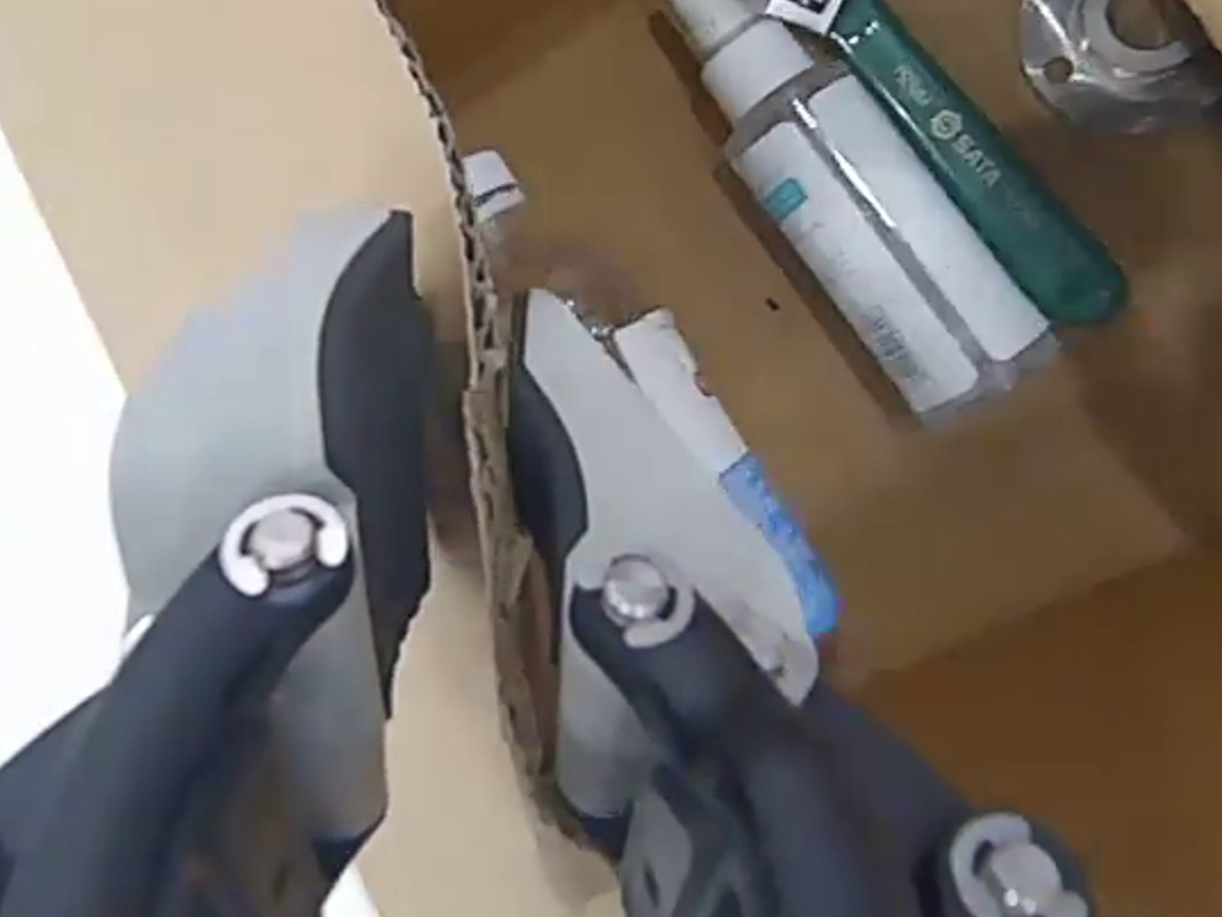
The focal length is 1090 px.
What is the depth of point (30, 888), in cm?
6.7
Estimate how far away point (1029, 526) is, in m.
0.30
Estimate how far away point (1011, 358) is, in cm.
27.9
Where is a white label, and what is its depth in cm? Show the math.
Pixel: (788, 176)
Edge pixels: (760, 137), (956, 399)
Size in the image = √((956 − 760)² + (399 − 137)²) = 327 px
Real size ≈ 8.6 cm
Depth = focal length × real size / size in the image = 1090 × 8.6 / 327 = 28.7 cm
